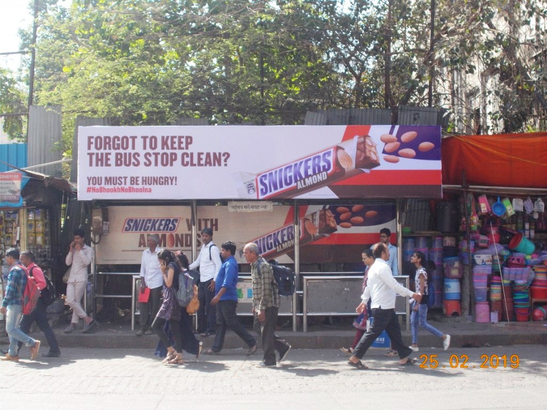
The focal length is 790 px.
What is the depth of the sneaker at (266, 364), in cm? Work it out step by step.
Edge pixels: (257, 364), (276, 365)
Real size parallel to the image plane ≈ 25.1 cm
Size in the image = sqrt((276 - 257)^2 + (365 - 364)^2) = 19 px
Distance from the camera = focal length * real size / size in the image = 790 * 25.1 / 19 = 1043.6 cm
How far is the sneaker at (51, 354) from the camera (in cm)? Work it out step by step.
Edge pixels: (43, 354), (60, 355)
Real size parallel to the image plane ≈ 24.7 cm
Size in the image = sqrt((60 - 43)^2 + (355 - 354)^2) = 17 px
Distance from the camera = focal length * real size / size in the image = 790 * 24.7 / 17 = 1147.8 cm
